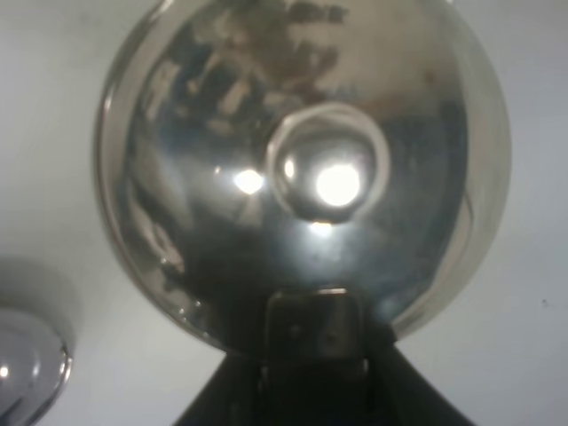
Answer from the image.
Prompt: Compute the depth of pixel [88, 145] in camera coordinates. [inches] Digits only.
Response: 7.7

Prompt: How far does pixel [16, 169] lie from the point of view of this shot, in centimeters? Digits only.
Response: 18.4

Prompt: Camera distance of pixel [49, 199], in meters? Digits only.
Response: 0.199

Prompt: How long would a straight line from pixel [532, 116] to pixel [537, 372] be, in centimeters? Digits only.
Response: 14.2

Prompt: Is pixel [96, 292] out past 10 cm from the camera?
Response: Yes

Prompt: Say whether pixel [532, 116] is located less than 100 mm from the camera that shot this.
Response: No

